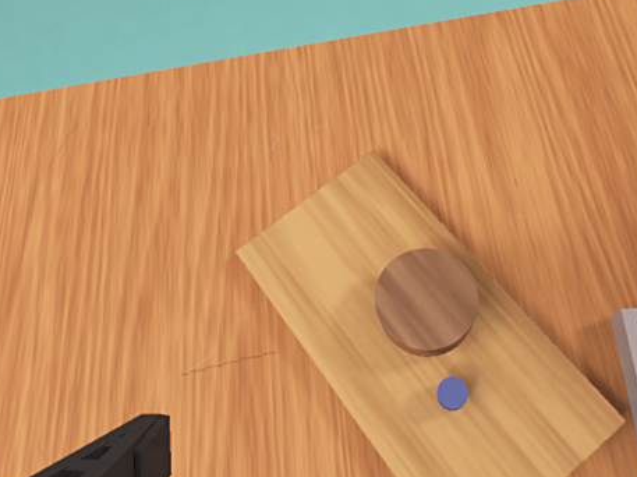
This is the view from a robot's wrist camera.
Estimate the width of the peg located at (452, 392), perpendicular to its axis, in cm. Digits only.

1.1

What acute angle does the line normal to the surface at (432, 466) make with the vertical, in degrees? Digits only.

0

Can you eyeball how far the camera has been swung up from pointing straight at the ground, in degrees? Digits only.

23

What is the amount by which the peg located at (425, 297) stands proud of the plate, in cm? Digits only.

1.7

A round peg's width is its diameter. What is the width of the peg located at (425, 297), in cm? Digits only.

3.8

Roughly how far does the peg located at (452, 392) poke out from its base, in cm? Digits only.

1.1

